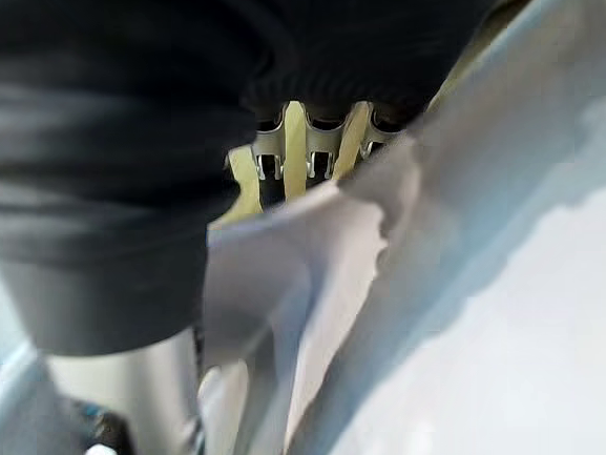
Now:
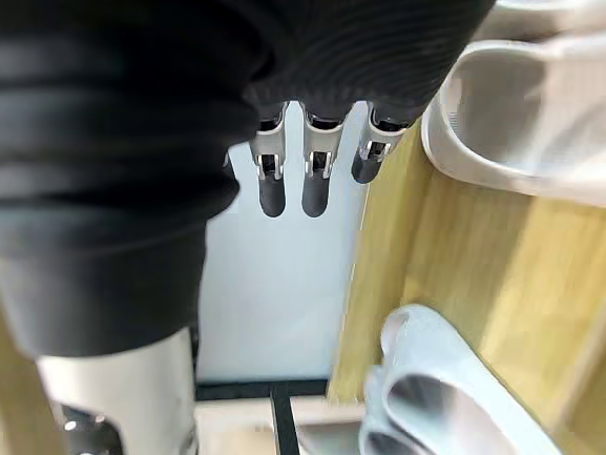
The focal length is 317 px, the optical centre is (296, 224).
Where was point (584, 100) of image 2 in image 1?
out of view
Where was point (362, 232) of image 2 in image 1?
hidden
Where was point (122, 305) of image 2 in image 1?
on the gripper
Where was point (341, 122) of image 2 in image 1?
on the gripper
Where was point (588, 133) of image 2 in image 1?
out of view
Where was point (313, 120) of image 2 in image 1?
on the gripper
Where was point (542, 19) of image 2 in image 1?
out of view
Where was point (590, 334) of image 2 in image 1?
out of view
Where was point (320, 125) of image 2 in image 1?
on the gripper
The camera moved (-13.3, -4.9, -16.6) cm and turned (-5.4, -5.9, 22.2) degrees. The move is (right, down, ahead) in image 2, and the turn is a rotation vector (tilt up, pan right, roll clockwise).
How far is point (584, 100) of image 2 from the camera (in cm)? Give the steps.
Match in image 1: out of view, so can't triangulate
Estimated depth ≈ 17.5 cm
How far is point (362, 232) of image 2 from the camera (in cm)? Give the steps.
Match in image 1: hidden, so can't triangulate
Estimated depth ≈ 38.3 cm
